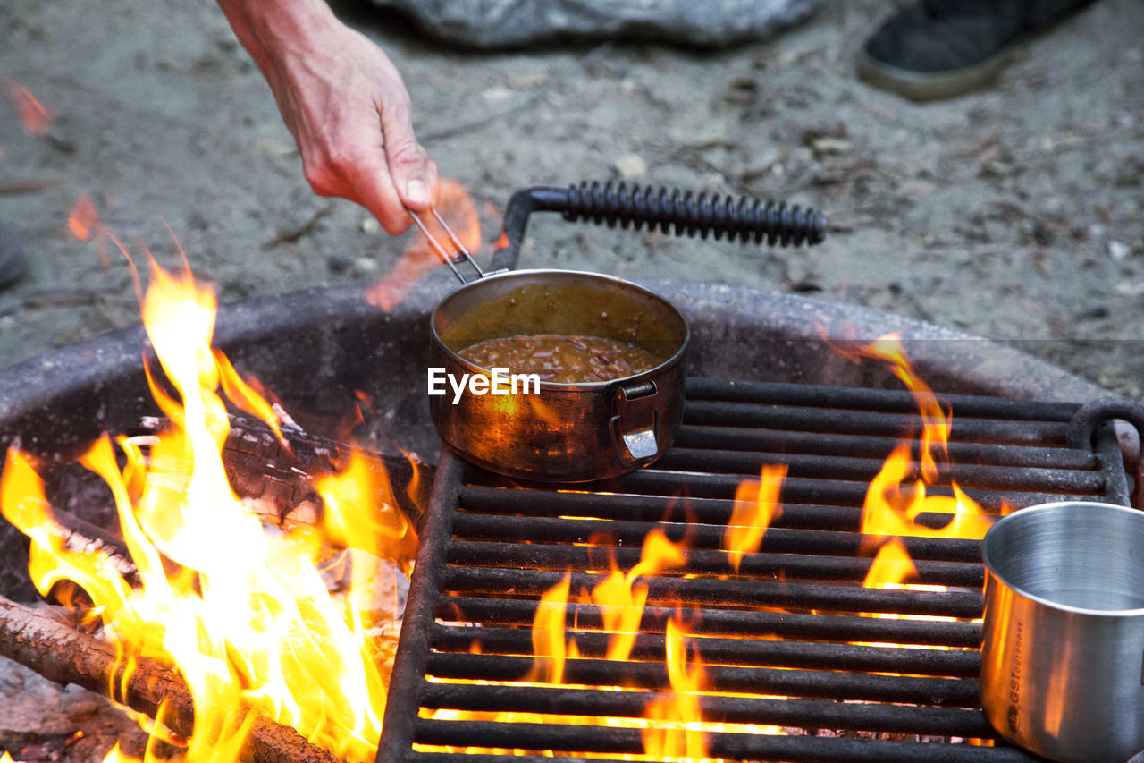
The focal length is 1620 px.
camera to the metal grate bar at pixel x=718, y=746 distance pls
Options: 8 in | 12 in | 19 in | 30 in
30 in
